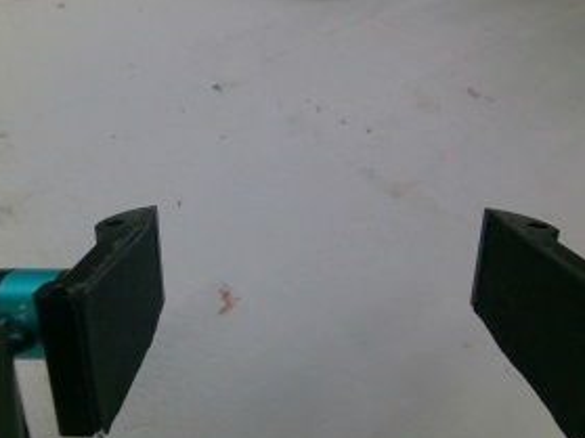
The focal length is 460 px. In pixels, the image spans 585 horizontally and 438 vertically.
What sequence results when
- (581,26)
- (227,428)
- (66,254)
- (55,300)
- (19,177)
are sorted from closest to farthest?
(55,300), (227,428), (66,254), (19,177), (581,26)

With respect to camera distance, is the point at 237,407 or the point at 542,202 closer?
the point at 237,407

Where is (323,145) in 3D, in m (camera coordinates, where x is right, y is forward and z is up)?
(0.016, 0.230, 0.037)

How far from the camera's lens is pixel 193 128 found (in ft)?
0.768

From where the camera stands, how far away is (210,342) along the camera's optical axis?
0.161 metres

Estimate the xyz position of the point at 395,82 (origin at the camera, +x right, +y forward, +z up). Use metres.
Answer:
(0.060, 0.269, 0.080)

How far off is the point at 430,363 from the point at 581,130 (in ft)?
0.557

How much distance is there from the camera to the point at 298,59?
0.921ft

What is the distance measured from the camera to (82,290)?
69 mm

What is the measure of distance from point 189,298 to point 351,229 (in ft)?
0.241

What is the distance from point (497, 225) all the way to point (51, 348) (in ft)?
0.283

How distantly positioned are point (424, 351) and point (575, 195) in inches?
4.58

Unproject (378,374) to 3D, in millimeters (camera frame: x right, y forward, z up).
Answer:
(29, 157, -53)

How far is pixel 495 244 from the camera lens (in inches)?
3.81

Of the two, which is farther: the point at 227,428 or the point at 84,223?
the point at 84,223

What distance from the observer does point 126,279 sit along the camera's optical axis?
0.083 metres

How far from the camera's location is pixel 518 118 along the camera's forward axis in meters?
0.253

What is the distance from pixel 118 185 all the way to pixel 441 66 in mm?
205

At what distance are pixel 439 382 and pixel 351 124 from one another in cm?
13.7

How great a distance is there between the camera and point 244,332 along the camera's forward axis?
16.4 cm

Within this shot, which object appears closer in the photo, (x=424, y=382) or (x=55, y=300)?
(x=55, y=300)

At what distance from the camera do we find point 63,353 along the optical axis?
0.226 ft

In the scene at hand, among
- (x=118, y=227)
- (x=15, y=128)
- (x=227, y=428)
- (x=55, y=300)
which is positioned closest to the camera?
(x=55, y=300)
